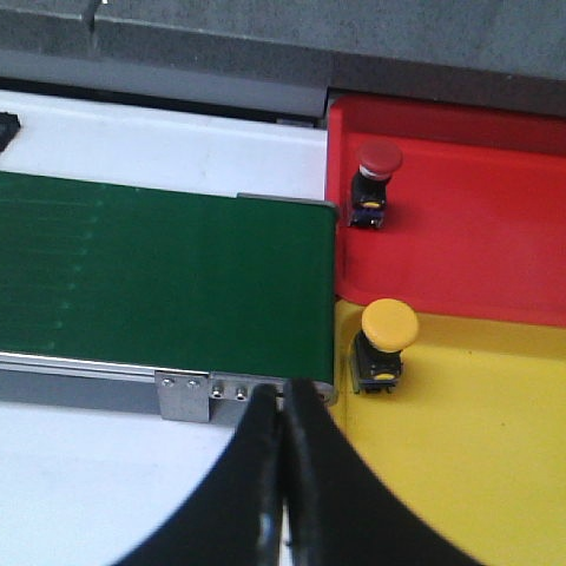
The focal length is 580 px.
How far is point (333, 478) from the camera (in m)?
0.078
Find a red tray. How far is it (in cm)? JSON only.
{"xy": [519, 236], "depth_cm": 53.2}
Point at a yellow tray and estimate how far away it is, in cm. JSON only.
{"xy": [531, 460], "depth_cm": 40.6}
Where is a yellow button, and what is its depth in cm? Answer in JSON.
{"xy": [388, 324], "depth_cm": 37.6}
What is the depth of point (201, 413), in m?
0.395
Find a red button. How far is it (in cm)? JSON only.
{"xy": [380, 159], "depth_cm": 46.9}
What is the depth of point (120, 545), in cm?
35.6
